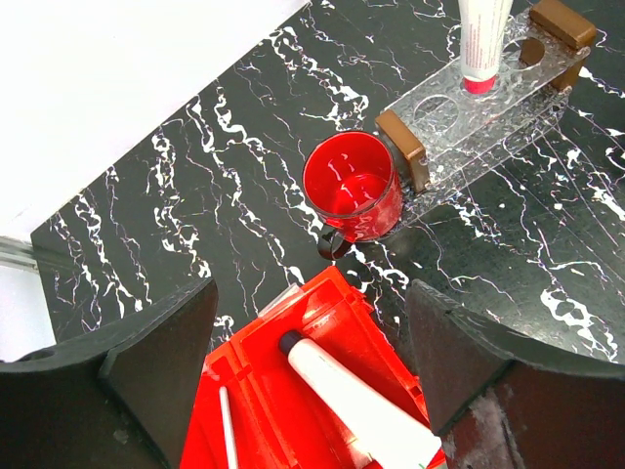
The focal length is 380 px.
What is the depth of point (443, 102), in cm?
35.7
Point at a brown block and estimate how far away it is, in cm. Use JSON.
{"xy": [411, 147], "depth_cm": 34.1}
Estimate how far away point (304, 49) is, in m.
0.532
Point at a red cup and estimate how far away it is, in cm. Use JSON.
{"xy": [353, 190], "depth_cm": 42.4}
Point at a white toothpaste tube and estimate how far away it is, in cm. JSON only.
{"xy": [482, 17], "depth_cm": 26.5}
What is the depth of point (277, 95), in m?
0.523
